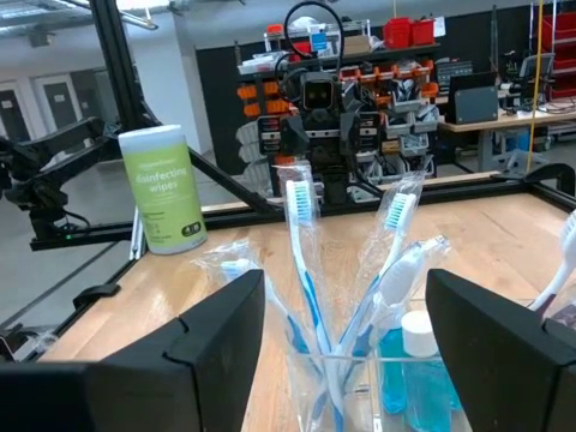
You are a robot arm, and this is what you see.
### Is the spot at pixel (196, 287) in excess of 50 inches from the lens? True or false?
false

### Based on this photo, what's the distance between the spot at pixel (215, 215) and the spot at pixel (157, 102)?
195.6 inches

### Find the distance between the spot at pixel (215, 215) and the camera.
32.0 inches

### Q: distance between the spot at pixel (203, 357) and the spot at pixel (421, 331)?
8.1 inches

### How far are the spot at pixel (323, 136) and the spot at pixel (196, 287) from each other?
11.3 inches

